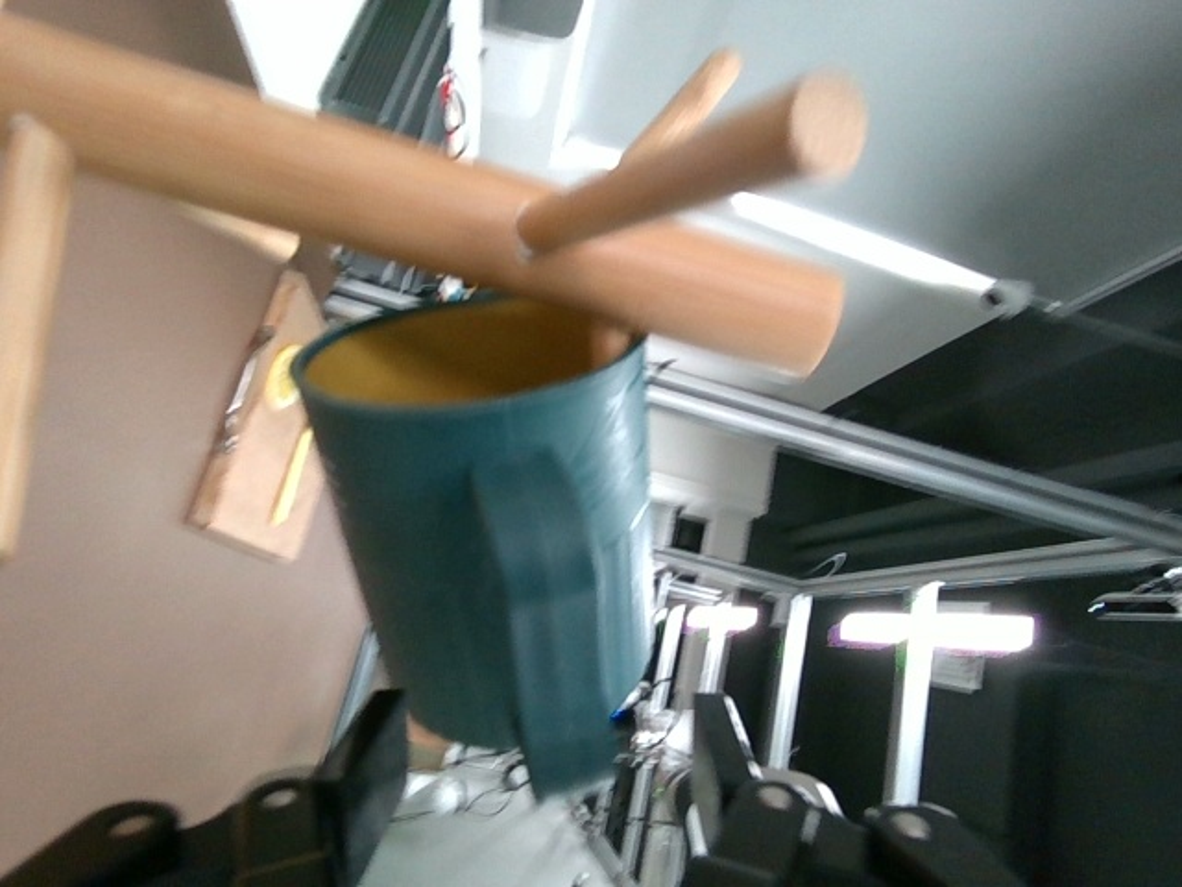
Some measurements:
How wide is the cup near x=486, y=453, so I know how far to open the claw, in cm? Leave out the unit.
6.4
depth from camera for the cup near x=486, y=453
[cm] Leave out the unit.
12.9
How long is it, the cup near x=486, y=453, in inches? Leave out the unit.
4.2
